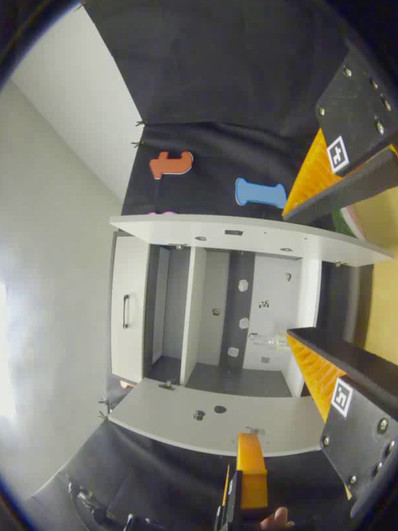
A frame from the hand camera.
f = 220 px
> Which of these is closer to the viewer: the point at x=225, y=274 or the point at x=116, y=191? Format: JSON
{"result": "point at x=225, y=274"}
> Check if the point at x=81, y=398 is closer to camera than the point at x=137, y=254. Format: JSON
{"result": false}
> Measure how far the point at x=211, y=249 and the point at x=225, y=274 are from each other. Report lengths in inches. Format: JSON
{"result_in": 5.1}
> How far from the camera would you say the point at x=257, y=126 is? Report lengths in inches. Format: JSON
{"result_in": 36.8}
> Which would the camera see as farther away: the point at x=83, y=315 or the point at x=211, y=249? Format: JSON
{"result": "point at x=83, y=315"}
